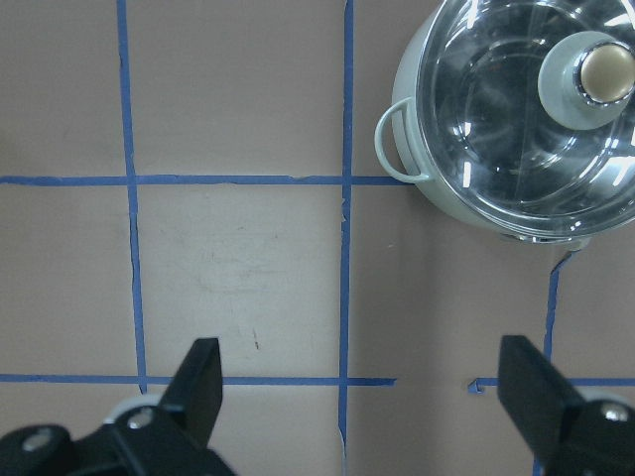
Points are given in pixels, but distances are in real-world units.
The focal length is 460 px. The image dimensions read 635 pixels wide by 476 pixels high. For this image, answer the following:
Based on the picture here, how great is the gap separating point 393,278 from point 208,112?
0.903 ft

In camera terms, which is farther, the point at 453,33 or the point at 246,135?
the point at 246,135

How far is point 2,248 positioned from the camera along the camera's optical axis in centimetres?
52.5

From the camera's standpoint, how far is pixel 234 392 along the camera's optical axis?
0.552 meters

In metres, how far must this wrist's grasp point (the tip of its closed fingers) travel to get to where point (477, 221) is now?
0.286

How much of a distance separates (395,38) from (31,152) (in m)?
0.415

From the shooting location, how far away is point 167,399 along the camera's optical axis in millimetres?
110

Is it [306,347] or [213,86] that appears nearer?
[213,86]

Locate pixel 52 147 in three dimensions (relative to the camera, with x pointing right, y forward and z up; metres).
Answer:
(-0.300, 0.509, 0.098)

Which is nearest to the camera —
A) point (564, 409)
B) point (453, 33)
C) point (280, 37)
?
point (564, 409)

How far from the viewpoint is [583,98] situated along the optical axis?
12.67 inches

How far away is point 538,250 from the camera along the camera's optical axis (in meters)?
0.528

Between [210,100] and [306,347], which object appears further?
[306,347]

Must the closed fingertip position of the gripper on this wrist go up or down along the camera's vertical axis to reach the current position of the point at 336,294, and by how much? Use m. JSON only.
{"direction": "down", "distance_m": 0.028}

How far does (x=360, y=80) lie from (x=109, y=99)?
10.70 inches

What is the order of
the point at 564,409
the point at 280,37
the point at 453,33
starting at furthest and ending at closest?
the point at 280,37 → the point at 453,33 → the point at 564,409

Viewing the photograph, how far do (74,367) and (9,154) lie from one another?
254mm

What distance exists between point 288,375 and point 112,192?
289 mm

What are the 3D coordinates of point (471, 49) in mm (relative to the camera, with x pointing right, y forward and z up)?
(137, 435, 176)

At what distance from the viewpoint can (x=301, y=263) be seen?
1.737 feet

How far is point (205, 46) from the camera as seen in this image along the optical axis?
0.493 m

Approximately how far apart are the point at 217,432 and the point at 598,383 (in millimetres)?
460

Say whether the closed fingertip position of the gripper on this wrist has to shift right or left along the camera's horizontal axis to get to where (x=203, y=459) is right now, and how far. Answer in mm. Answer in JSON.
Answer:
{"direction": "left", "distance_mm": 32}

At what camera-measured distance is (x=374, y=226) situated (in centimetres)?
52.3

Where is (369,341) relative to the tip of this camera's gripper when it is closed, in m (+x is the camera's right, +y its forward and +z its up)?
(0.040, 0.384, -0.084)

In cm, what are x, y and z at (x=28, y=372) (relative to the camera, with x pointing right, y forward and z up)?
(-35.2, 54.7, -16.1)

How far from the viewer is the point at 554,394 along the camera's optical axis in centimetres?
10.9
